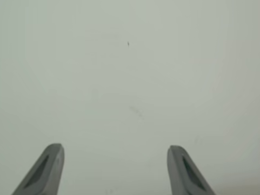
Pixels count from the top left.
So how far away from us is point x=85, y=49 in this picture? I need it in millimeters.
about 621mm
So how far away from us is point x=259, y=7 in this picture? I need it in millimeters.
about 638mm
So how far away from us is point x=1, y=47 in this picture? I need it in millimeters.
about 603mm
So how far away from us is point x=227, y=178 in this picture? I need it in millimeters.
about 722mm
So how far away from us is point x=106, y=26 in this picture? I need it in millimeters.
about 617mm
